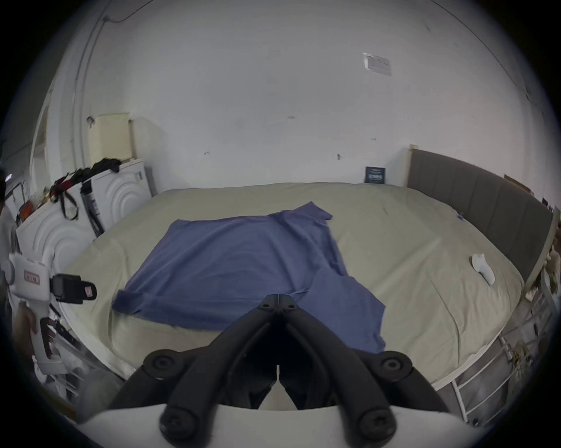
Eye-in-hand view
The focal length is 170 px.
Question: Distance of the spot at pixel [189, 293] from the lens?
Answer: Roughly 31.7 cm

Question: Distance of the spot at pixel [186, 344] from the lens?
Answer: Roughly 21.7 cm

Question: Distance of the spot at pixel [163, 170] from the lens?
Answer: Roughly 118.7 cm

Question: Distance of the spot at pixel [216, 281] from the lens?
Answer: Roughly 35.4 cm

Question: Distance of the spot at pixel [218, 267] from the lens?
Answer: Roughly 39.9 cm

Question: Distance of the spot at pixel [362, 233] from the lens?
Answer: Roughly 50.8 cm

